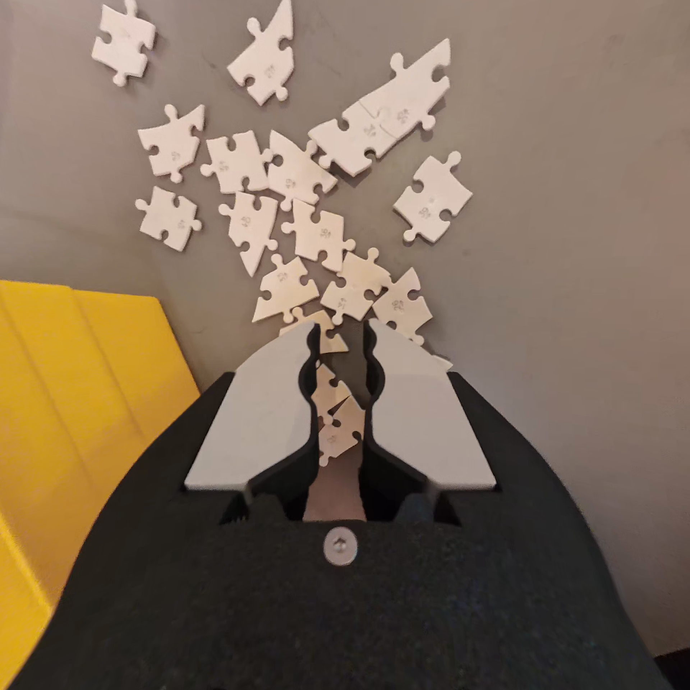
Depth estimate for the surface at (61, 532), please.
Estimated at 9.0cm.
what's the real distance the surface at (7, 660) to the surface at (61, 532)
About 22.8cm.
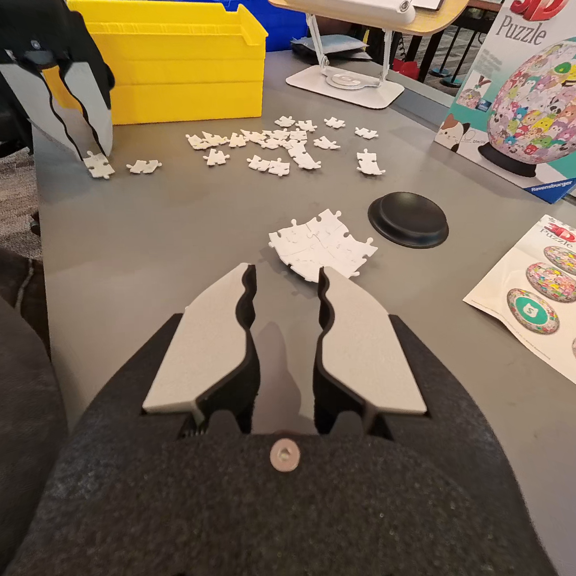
Depth estimate for the surface at (128, 208), please.
Estimated at 26.8cm.
what's the real distance the surface at (128, 208) to the surface at (563, 93)
About 50.1cm.
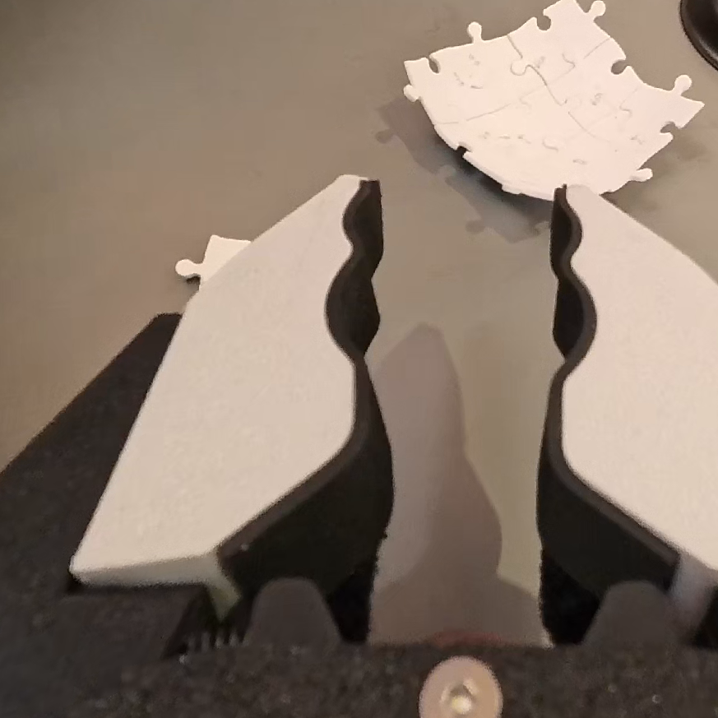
Depth estimate for the surface at (324, 497), please.
Estimated at 7.3cm.
what's the real distance the surface at (324, 497) to the surface at (459, 295)
About 13.8cm.
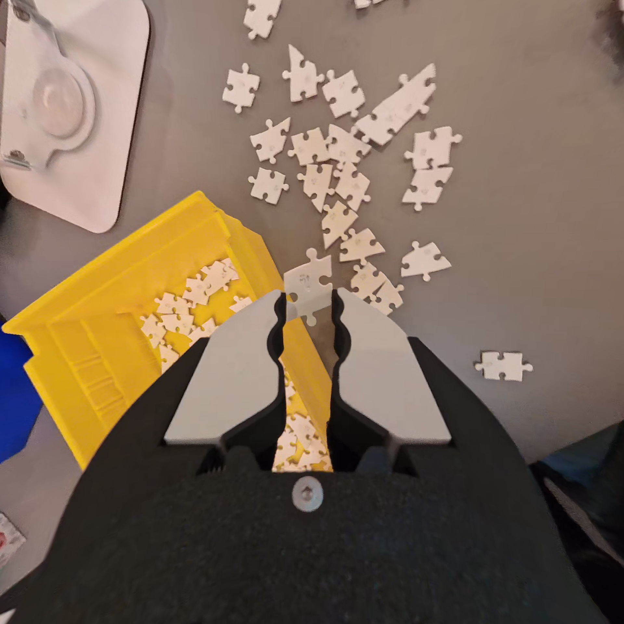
Depth estimate for the surface at (471, 527), please.
Estimated at 4.5cm.
what's the real distance the surface at (57, 351) to the surface at (355, 350)
About 28.2cm.
